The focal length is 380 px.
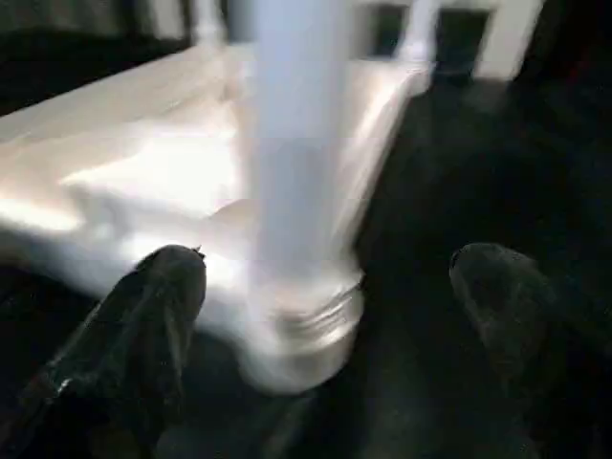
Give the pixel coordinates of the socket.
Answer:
(301,330)

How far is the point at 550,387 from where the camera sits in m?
0.072

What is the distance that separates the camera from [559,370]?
7.0cm
